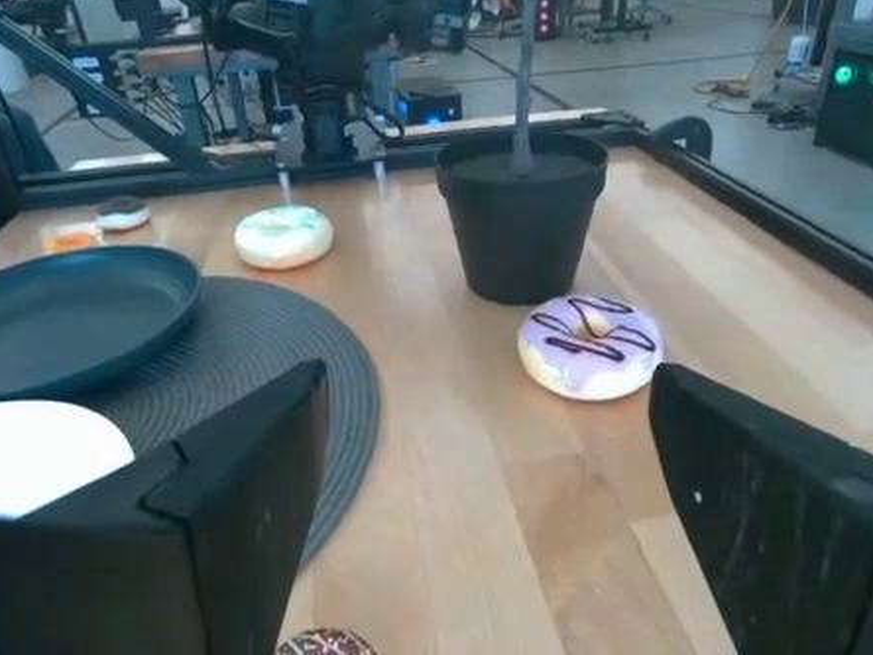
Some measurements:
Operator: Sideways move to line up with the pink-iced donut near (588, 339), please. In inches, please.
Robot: 3.1 inches to the right
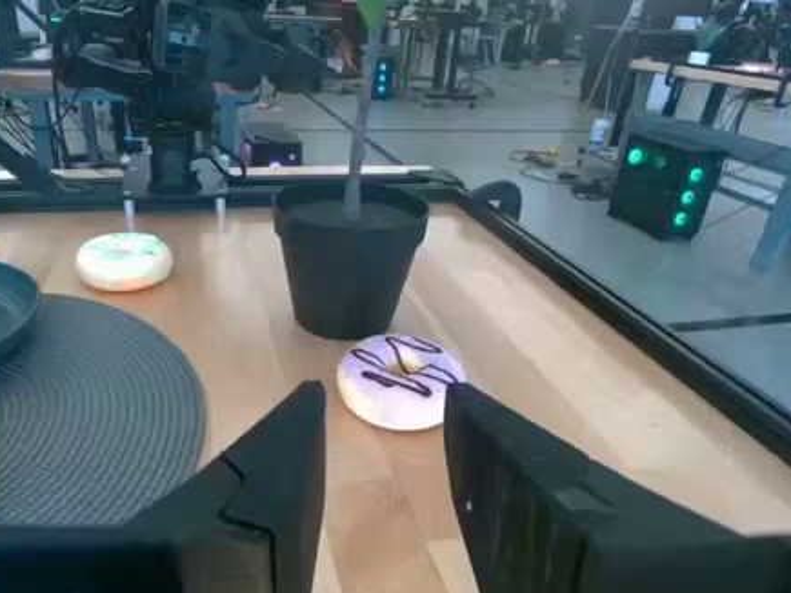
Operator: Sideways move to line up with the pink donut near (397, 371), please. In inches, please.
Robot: 1.3 inches to the right
